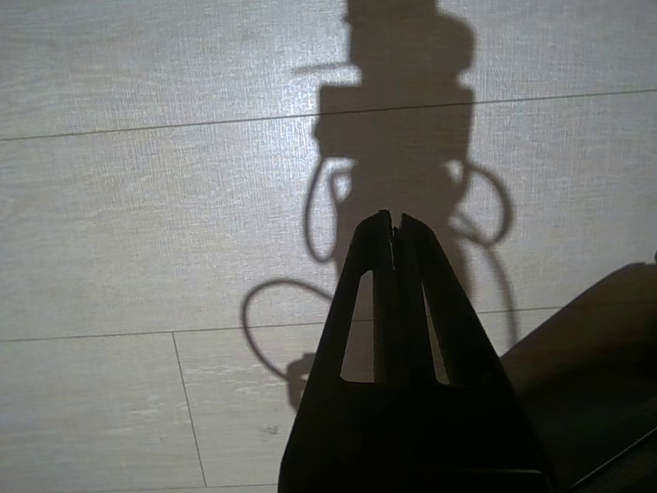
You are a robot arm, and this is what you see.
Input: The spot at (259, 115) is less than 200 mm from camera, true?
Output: no
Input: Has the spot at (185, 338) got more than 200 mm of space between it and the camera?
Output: yes
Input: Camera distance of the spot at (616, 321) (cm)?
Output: 48.1 cm
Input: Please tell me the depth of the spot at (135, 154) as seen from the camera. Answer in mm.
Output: 454 mm
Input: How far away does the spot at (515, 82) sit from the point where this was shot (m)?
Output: 0.418 m
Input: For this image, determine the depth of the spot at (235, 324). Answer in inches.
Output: 19.7 in
